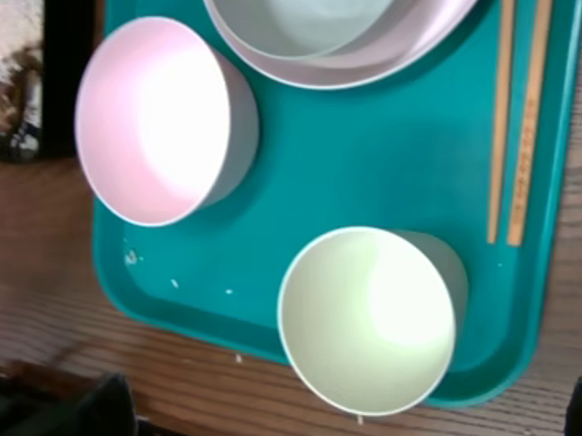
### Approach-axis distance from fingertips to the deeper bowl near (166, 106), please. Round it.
27 cm

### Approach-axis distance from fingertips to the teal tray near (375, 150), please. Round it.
21 cm

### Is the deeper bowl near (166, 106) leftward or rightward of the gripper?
left

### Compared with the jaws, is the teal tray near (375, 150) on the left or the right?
right

